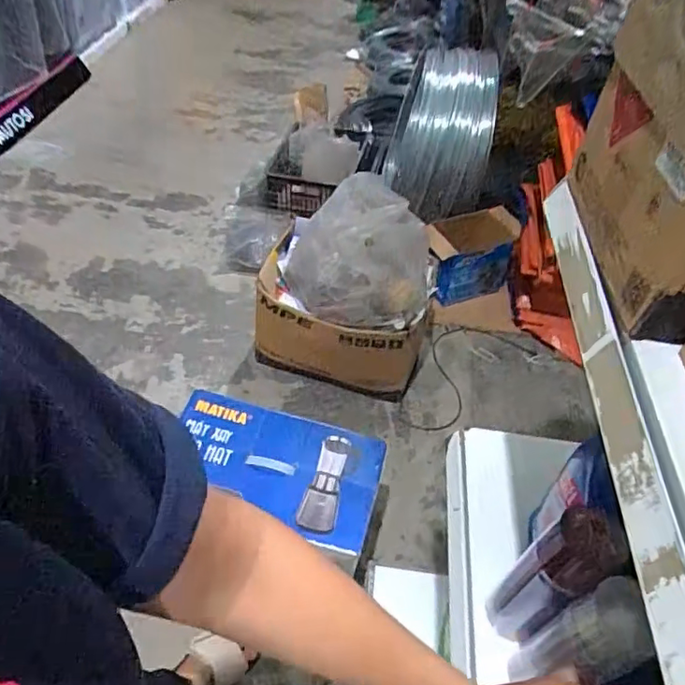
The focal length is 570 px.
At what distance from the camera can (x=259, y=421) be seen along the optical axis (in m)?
1.154

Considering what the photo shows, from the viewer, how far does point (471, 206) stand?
7.208 feet

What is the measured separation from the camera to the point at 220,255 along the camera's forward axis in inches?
76.06

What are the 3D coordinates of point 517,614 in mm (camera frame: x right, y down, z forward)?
(182, 282, 584)

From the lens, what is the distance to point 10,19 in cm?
206.0

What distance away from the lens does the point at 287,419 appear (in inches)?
46.44

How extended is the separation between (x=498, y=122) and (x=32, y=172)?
5.661ft

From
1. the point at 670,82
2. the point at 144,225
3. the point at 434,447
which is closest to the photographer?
the point at 670,82

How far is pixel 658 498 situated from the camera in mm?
310

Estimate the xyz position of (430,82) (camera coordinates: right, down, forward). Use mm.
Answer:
(284, -835, 1876)

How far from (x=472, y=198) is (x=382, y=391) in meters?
0.990

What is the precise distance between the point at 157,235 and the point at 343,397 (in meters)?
0.904

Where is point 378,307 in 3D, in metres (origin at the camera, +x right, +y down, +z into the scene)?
(0.083, -0.081, 1.337)

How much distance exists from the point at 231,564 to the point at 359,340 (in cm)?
116.8

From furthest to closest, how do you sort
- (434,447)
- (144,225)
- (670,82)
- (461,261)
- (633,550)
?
1. (144,225)
2. (461,261)
3. (434,447)
4. (670,82)
5. (633,550)

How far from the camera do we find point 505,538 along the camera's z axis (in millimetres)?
817

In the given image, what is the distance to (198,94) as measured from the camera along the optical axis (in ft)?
7.842

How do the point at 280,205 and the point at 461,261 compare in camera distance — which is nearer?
the point at 461,261

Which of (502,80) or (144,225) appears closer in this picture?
(502,80)

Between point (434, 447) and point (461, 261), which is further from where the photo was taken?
point (461, 261)

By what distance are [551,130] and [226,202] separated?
44.84 inches

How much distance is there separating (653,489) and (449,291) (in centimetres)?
157.3

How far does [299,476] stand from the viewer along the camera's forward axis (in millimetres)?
1069
